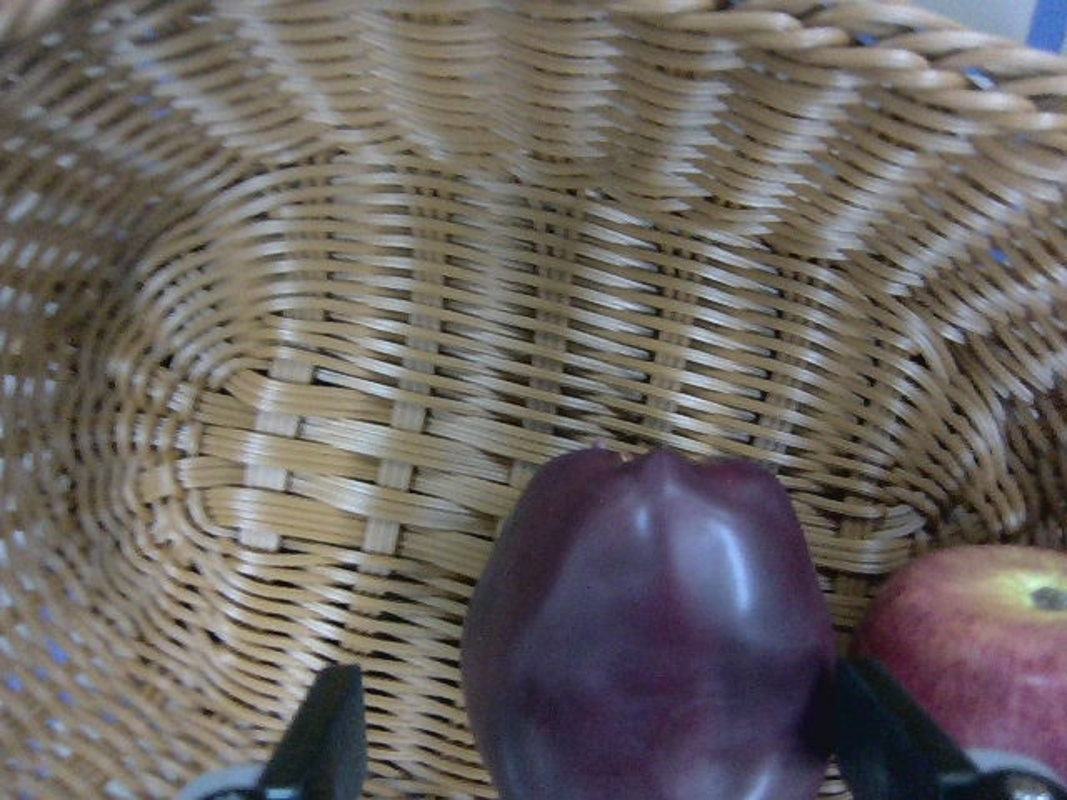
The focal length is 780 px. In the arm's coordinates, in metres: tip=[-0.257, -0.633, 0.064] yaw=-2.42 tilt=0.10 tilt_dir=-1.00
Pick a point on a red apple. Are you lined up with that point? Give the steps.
Red apple: at (964, 625)
Where the gripper would land: (593, 679)
Offset right in the image ≈ 0.083 m
Offset up in the image ≈ 0.006 m
Image right, in the arm's axes = (cos(yaw), sin(yaw)) = (cos(-2.42), sin(-2.42)) = (-0.751, -0.661)
Image up, in the arm's axes = (-sin(yaw), cos(yaw)) = (0.661, -0.751)
Move = offset right × image right + offset up × image up = 0.083 × (-0.751, -0.661) + 0.006 × (0.661, -0.751) = (-0.058, -0.059) m
New position = tip + move = (-0.257, -0.633) + (-0.058, -0.059) = (-0.315, -0.692) m
Length of the move = √((-0.058)² + (-0.059)²) = 0.083 m
Lined up (within 0.02 m)? 0.083 ≥ 0.02, so no
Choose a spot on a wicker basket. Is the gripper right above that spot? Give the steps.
Wicker basket: at (345, 262)
Where the gripper would land: (593, 679)
Offset right in the image ≈ -0.060 m
Offset up in the image ≈ 0.095 m
Image right, in the arm's axes = (cos(yaw), sin(yaw)) = (cos(-2.42), sin(-2.42)) = (-0.751, -0.661)
Image up, in the arm's axes = (-sin(yaw), cos(yaw)) = (0.661, -0.751)
Move = offset right × image right + offset up × image up = -0.060 × (-0.751, -0.661) + 0.095 × (0.661, -0.751) = (0.108, -0.032) m
New position = tip + move = (-0.257, -0.633) + (0.108, -0.032) = (-0.149, -0.665) m
Length of the move = √(0.108² + (-0.032)²) = 0.113 m
Lined up (within 0.02 m)? 0.113 ≥ 0.02, so no
